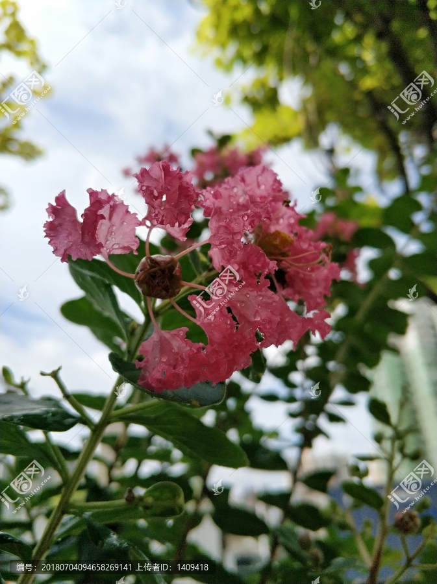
Prompt: Please compute the straight-line distance between the brown seed pod at [159, 276] and the green leaf at [188, 434]. Report lengths in cm.
Response: Going straight from the brown seed pod at [159, 276] to the green leaf at [188, 434] covers 3.6 cm.

Prompt: Depth of the blurred leaf at [176, 396] from the viewer? Report lengths in cm.
Response: The depth of the blurred leaf at [176, 396] is 12.4 cm.

Prompt: I need to know if the brown seed pod at [159, 276] is closer than 9 cm to the camera. (yes/no)
Response: no

Prompt: I need to know: is the green leaf at [188, 434] over 20 cm from the camera? (yes/no)
Response: no

Prompt: Where along the depth axis is the ruffled pink petal at [167, 197], counting from the camera? Report lengths in cm.
Response: From the viewpoint of this photo, the ruffled pink petal at [167, 197] is 12.5 cm away.

Prompt: Would you say the crepe myrtle blossom at [234, 246] is behind the surface at [301, 267], depth-wise, from the camera's view? (yes/no)
Response: no

Prompt: Can you tell how far the surface at [171, 278] is from the camera? Report lengths in cm.
Response: Looking through the camera, the surface at [171, 278] is about 12.9 cm away.

